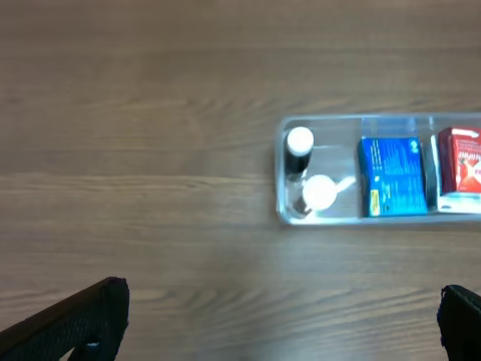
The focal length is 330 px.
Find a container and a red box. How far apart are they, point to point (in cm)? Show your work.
Container: pixel (343, 211), depth ≈ 47.6 cm
Red box: pixel (469, 156), depth ≈ 41.5 cm
Difference across the image ≈ 16.9 cm
Depth difference = 47.6 − 41.5 = 6.1 cm
Total distance = √(difference across the image² + depth difference²) = √(16.9² + 6.1²) = 18.0 cm
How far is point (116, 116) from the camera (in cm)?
49.4
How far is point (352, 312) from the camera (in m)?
0.45
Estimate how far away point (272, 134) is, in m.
0.49
